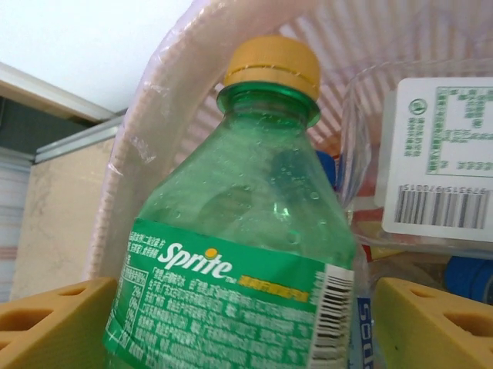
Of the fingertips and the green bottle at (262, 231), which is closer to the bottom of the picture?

The fingertips.

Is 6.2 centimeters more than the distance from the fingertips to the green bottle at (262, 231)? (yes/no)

Yes.

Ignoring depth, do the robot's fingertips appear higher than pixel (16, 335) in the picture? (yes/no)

Yes.

